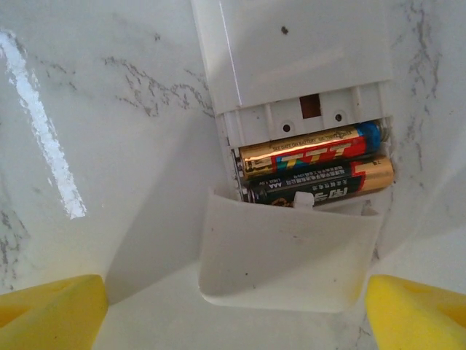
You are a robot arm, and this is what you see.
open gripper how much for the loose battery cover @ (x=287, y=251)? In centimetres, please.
That'd be about 3.0cm.

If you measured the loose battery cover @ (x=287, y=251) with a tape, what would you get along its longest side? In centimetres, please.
4.8cm.

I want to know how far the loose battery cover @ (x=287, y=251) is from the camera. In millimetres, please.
About 80mm from the camera.

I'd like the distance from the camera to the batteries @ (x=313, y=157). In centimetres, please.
Its depth is about 8.3cm.

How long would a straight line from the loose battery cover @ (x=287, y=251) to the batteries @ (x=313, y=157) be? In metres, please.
Estimated: 0.028m.

